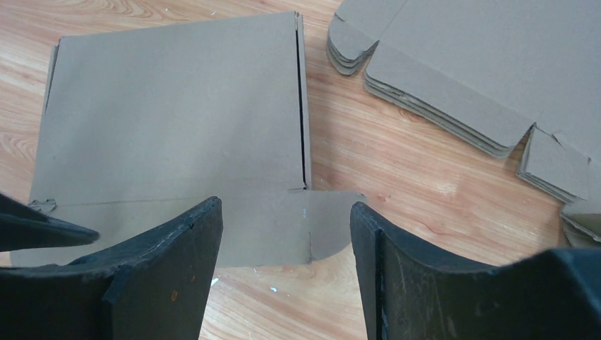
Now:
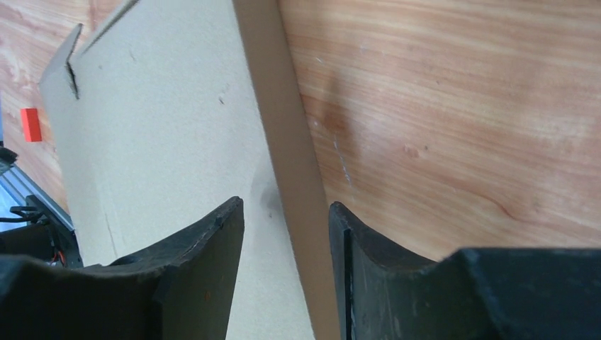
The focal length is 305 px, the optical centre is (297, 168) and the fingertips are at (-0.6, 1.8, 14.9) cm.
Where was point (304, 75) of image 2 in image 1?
[315, 150]
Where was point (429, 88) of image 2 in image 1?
[389, 165]
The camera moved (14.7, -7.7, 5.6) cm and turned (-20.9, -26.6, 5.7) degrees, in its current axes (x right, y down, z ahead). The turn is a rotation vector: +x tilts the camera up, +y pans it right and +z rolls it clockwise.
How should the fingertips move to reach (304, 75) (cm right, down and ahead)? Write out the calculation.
Match in image 1: (315, 150)
Lens distortion: small
Corrected for the turn = (315, 150) rotated by (20.9, 26.6, -5.7) degrees = (476, 4)
Parallax in x = 476 - 304 = 172 px
Pixels from centre = 476 - 297 = 179 px
Depth = (focal length · move right - pixels from centre · move ahead) / parallax = (305 · 14.7 - 179 · 5.6) / 172 = (4483.5 - 1002.4) / 172 = 3481.1 / 172 = 20.2 cm
Right of the camera = (x - centre x) · depth / focal length = (304 - 297) · 20.2 / 305 = 0.5 cm
Down from the camera = (y - centre y) · depth / focal length = (75 - 168) · 20.2 / 305 = -6.2 cm
Offset = (right, down, depth) - fingertips = (0.5, -6.2, 20.2) - (-0.6, 1.8, 14.9) = (1.1, -8.0, 5.3) cm
Between the fingers? no
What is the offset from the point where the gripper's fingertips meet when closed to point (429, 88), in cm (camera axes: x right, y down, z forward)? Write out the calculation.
Match in image 1: (389, 165)
Lens distortion: small
Corrected for the turn = (389, 165) rotated by (20.9, 26.6, -5.7) degrees = (600, 1)
Parallax in x = 600 - 429 = 171 px
Pixels from centre = 600 - 297 = 303 px
Depth = (focal length · move right - pixels from centre · move ahead) / parallax = (305 · 14.7 - 303 · 5.6) / 171 = (4483.5 - 1696.8) / 171 = 2786.7 / 171 = 16.3 cm
Right of the camera = (x - centre x) · depth / focal length = (429 - 297) · 16.3 / 305 = 7.1 cm
Down from the camera = (y - centre y) · depth / focal length = (88 - 168) · 16.3 / 305 = -4.3 cm
Offset = (right, down, depth) - fingertips = (7.1, -4.3, 16.3) - (-0.6, 1.8, 14.9) = (7.7, -6.1, 1.4) cm
Between the fingers? no
